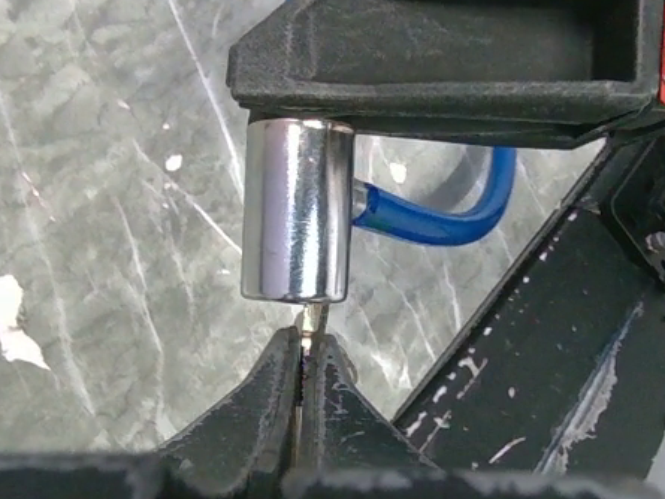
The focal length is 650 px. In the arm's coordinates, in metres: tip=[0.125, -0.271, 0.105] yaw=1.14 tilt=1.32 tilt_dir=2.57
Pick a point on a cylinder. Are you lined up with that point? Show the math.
Cylinder: pixel (299, 151)
Going straight down, the gripper lands at: (187, 406)
Error right in the image ≈ -0.015 m (measured parallel to the ground, though from here the point appears right of the landing spot)
Error up in the image ≈ 0.034 m
Image right, in the arm's axes = (cos(yaw), sin(yaw)) = (cos(1.14), sin(1.14)) = (0.418, 0.909)
Image up, in the arm's axes = (-sin(yaw), cos(yaw)) = (-0.909, 0.418)
Move = error right * image right + error up * image up = -0.015 * (0.418, 0.909) + 0.034 * (-0.909, 0.418) = (-0.037, 0.001) m
Goal = tip + move = (0.125, -0.271) + (-0.037, 0.001) = (0.088, -0.270) m
Distance to move = sqrt((-0.037)^2 + 0.001^2) = 0.037 m
Lined up (within 0.02 m)? 0.037 >= 0.02, so no
